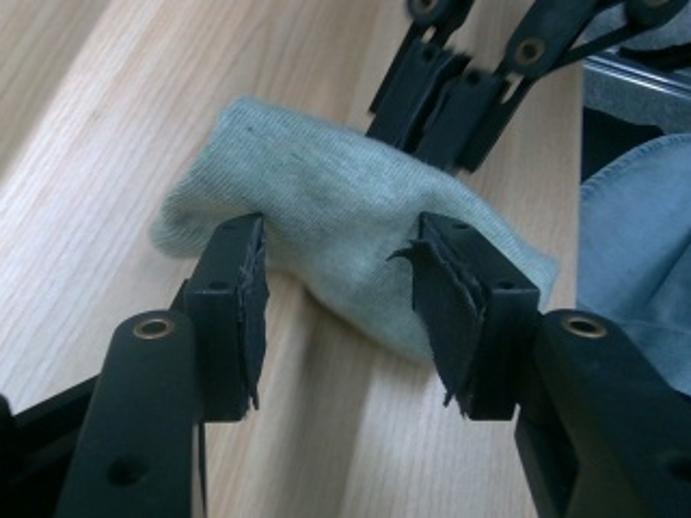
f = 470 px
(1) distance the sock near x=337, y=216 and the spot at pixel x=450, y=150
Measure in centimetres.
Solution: 2.9 centimetres
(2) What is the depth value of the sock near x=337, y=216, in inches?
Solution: 4.2 inches
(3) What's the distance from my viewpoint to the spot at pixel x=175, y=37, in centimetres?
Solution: 15.9 centimetres
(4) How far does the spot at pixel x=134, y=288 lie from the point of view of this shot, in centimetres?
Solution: 12.5 centimetres
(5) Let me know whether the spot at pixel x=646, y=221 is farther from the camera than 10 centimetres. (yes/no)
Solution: yes
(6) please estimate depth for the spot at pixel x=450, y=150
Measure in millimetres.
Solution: 105 millimetres
